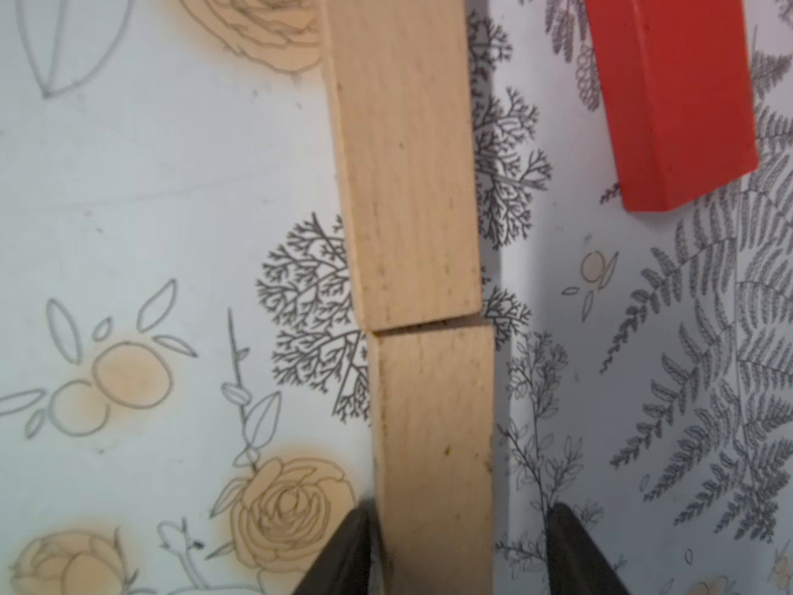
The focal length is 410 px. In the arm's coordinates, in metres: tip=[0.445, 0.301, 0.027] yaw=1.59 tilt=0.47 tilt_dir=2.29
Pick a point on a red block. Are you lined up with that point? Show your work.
Red block: at (667, 67)
Spot straight below the gripper: (456, 530)
Gap right in the image: about 0.047 m
Gap up in the image: about 0.097 m
Image right, in the arm's axes = (cos(yaw), sin(yaw)) = (cos(1.59), sin(1.59)) = (-0.019, 1.000)
Image up, in the arm's axes = (-sin(yaw), cos(yaw)) = (-1.000, -0.019)
Move = gap right * image right + gap up * image up = 0.047 * (-0.019, 1.000) + 0.097 * (-1.000, -0.019) = (-0.098, 0.045) m
Target = tip + move = (0.445, 0.301) + (-0.098, 0.045) = (0.347, 0.346) m
Distance to move = sqrt((-0.098)^2 + 0.045^2) = 0.108 m
Lined up (within 0.02 m)? 0.108 >= 0.02, so no
